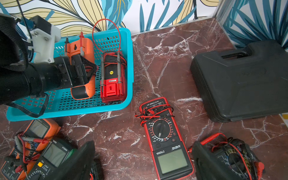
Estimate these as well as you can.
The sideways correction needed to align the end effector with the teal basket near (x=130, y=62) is 3.2cm left.
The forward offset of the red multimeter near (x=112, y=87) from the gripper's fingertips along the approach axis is 22.2cm.
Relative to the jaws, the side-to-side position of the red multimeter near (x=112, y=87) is 9.2cm left.
